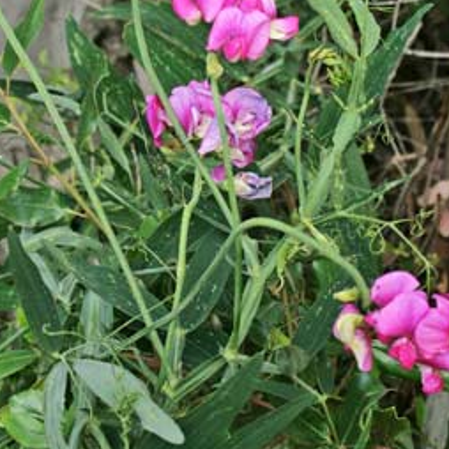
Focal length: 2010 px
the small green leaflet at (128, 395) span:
5 cm
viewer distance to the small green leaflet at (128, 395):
72 cm
